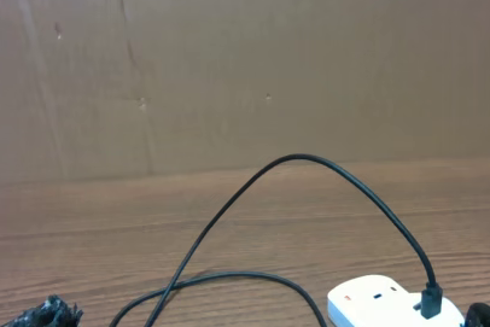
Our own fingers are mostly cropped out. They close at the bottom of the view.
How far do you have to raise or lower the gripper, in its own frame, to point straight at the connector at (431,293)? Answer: down: 10.3 cm
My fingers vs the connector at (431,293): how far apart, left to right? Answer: right: 10.1 cm
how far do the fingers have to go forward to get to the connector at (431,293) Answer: 12.9 cm
